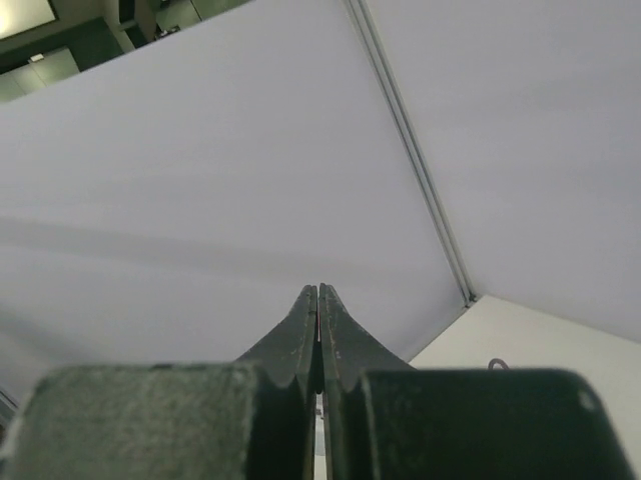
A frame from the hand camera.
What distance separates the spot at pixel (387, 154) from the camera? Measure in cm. 98 centimetres
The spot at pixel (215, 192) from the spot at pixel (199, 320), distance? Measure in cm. 27 centimetres
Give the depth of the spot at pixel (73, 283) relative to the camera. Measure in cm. 72 centimetres
